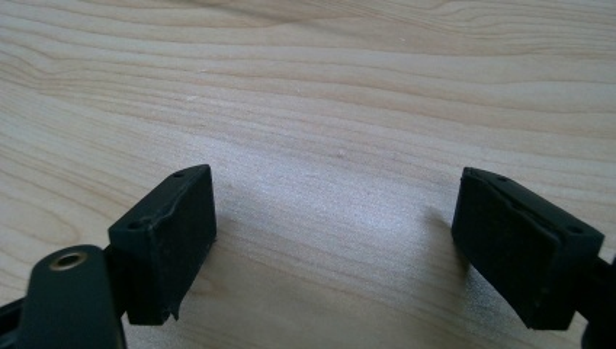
1. Checking: how far is the spot at pixel column 308, row 151 from my camera right now?
11.6 cm.
2. Less than 20 cm between the lens and the spot at pixel column 555, row 144? True or false?
True.
3. Looking at this photo, what's the depth of the spot at pixel column 259, row 173?
11.2 cm.
4. I'd like to know which is nearer the camera: the spot at pixel column 230, row 50 or the spot at pixel column 275, row 205.
The spot at pixel column 275, row 205.
5. Is the spot at pixel column 233, row 130 nearer than 6 cm to the camera or not? True or false?
False.
6. I'd like the distance from the camera to the spot at pixel column 281, row 230.
10.2 cm.
7. Please estimate how far the spot at pixel column 555, row 144 lies from the spot at pixel column 308, row 151.
9.2 cm.
